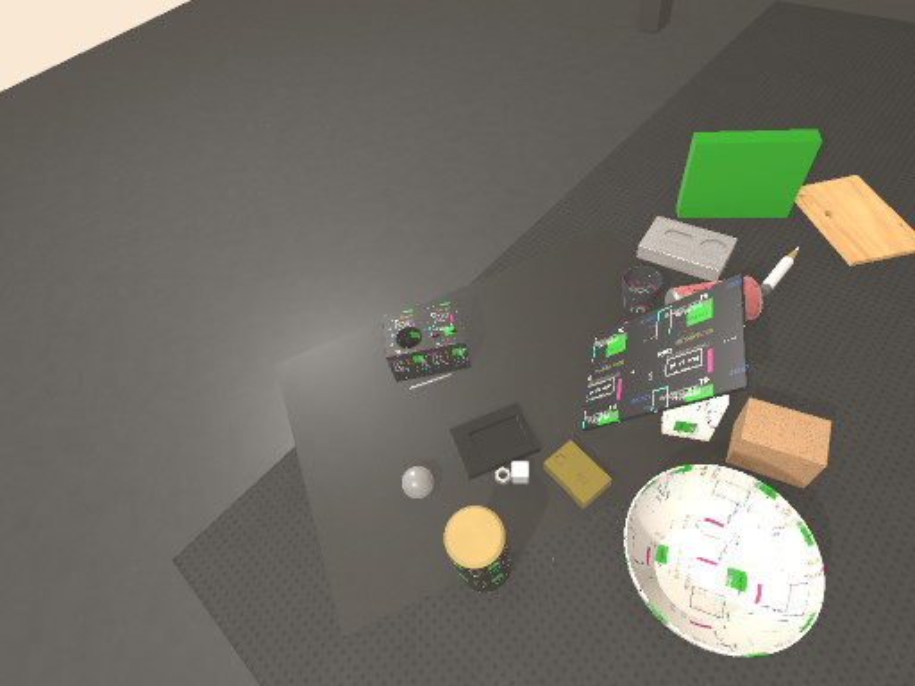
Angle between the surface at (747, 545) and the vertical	39 degrees
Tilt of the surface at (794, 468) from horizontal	90 degrees
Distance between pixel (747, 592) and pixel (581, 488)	210 mm
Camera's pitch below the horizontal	53 degrees
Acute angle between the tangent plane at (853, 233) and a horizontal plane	0 degrees
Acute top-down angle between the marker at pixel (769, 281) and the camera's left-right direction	46 degrees
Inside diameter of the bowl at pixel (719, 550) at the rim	186 mm
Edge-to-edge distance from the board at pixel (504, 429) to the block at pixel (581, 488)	22 mm
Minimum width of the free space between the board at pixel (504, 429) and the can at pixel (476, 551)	79 mm
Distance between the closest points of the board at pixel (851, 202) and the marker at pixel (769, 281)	58 mm
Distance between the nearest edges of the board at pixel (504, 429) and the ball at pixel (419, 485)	46 mm
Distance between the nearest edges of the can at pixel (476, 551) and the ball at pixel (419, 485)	80 mm
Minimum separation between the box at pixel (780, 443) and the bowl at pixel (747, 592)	57 mm
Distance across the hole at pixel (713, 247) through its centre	42 mm
